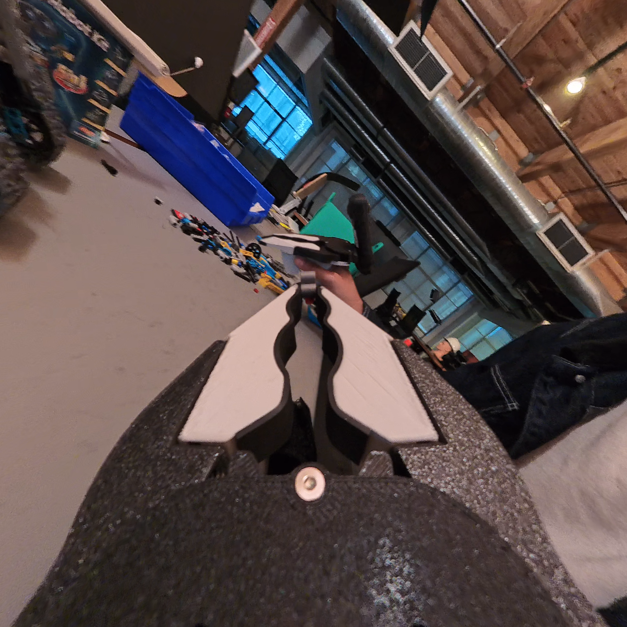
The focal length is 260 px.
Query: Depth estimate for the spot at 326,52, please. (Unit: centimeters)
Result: 466.5
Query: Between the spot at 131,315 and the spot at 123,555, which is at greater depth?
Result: spot at 131,315
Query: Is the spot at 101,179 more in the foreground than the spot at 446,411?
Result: Nope.
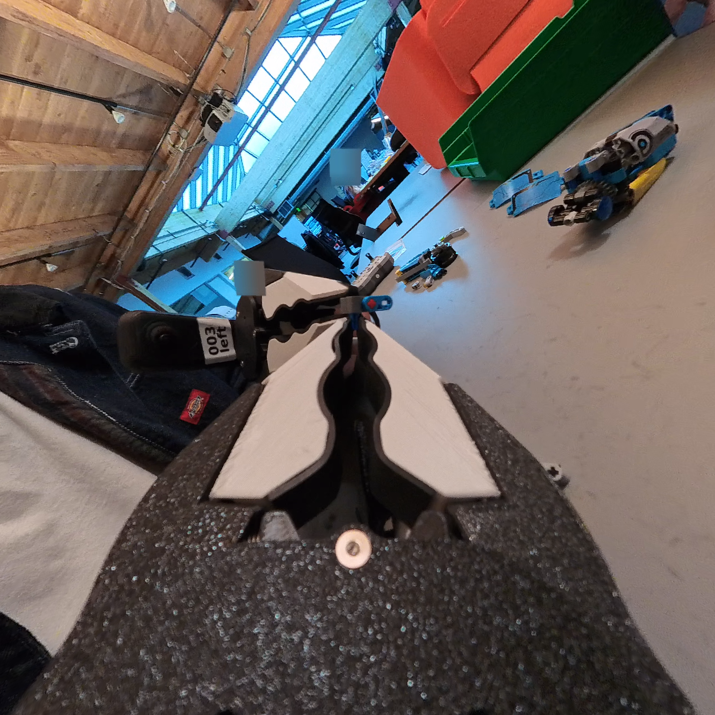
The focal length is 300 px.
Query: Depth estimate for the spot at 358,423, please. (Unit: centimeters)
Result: 27.4
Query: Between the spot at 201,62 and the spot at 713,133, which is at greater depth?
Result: spot at 201,62
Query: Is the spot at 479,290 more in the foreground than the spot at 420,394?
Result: Nope.
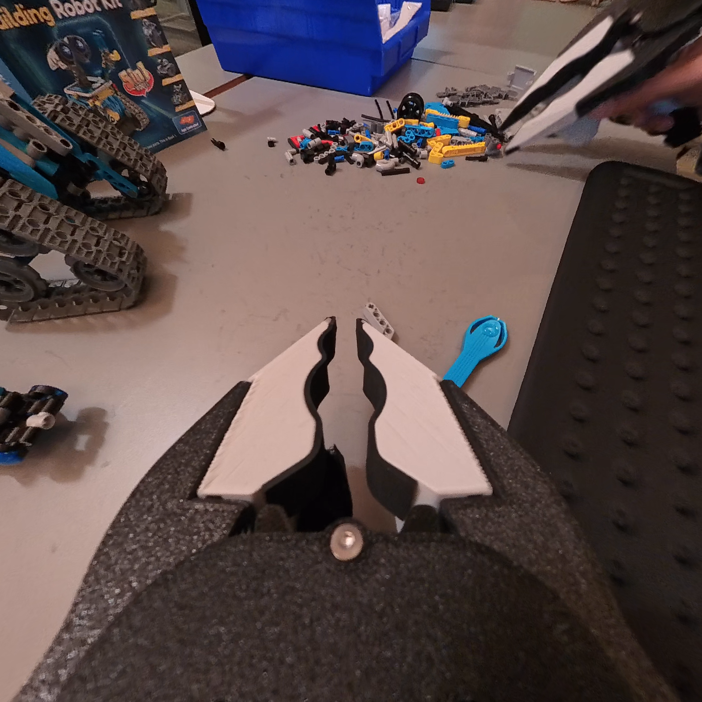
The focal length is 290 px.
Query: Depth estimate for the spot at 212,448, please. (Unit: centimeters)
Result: 7.3
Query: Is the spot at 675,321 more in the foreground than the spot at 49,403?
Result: Nope.
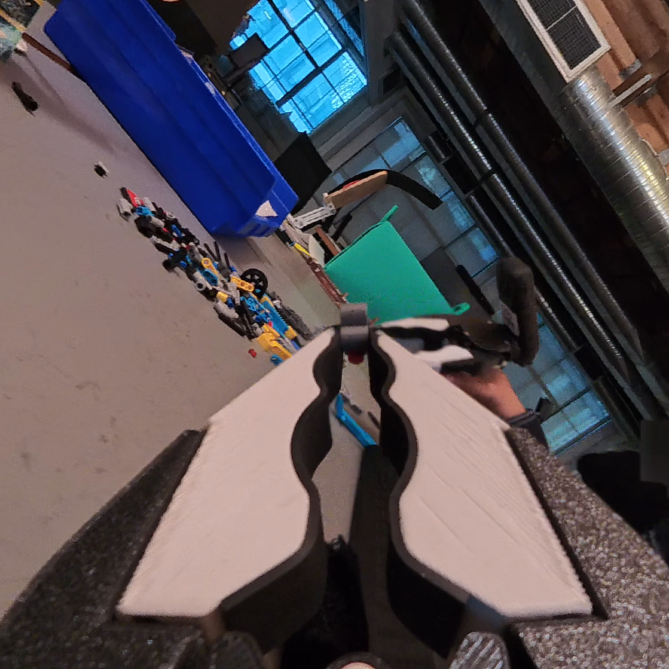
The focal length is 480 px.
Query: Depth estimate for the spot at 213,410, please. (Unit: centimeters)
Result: 29.4
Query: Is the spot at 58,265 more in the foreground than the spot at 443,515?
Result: Nope.
